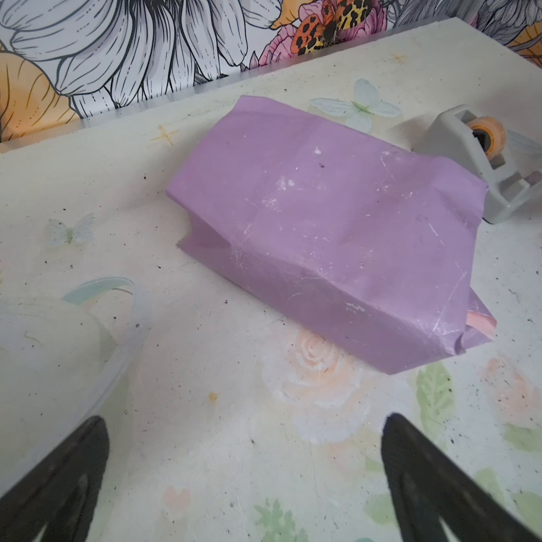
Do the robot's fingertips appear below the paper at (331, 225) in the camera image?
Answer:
Yes.
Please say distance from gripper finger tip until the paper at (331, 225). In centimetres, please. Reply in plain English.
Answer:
Right now, the paper is 14.5 cm from the gripper tips.
